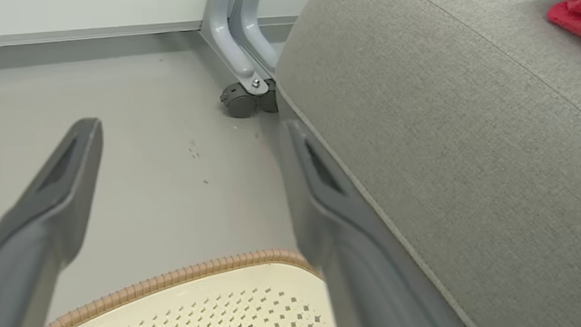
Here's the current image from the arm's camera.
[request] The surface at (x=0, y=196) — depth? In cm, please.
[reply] 50.6 centimetres
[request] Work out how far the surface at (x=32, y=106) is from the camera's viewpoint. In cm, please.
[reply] 61.5 centimetres
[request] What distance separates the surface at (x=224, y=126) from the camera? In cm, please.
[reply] 73.5 centimetres
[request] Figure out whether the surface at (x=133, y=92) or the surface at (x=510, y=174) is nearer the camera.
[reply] the surface at (x=510, y=174)
